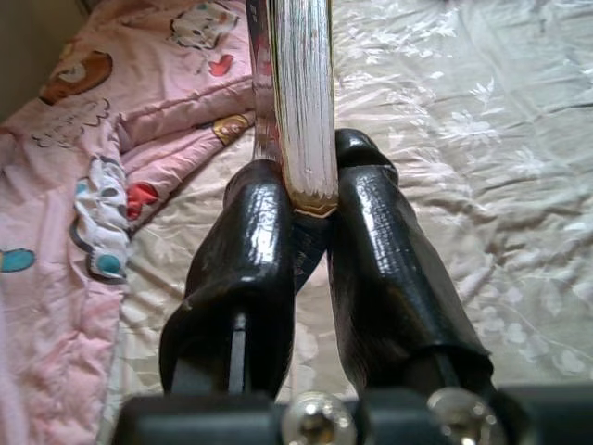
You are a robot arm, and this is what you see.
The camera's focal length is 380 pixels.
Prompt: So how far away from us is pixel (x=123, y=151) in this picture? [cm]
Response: The estimated depth of pixel (x=123, y=151) from the camera is 63.2 centimetres.

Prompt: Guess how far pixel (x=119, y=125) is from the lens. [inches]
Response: In camera coordinates, pixel (x=119, y=125) has a depth of 25.1 inches.

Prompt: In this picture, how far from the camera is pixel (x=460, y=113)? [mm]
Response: Pixel (x=460, y=113) appears at a camera distance of 618 millimetres.

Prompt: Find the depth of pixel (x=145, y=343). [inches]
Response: Measured from the camera, pixel (x=145, y=343) is 17.3 inches away.

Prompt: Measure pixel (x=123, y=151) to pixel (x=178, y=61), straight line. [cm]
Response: As the crow flies, pixel (x=123, y=151) to pixel (x=178, y=61) is 31.7 centimetres.

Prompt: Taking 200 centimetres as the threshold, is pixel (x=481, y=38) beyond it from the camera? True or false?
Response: false

